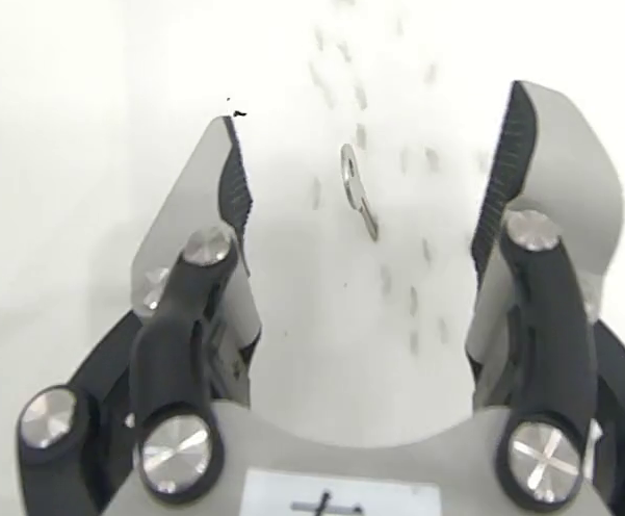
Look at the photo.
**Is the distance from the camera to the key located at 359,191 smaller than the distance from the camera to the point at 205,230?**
no

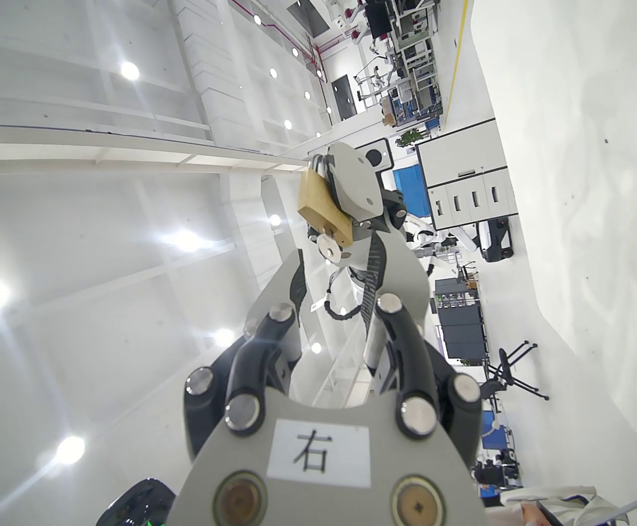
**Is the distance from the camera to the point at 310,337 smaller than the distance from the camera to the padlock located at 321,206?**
no

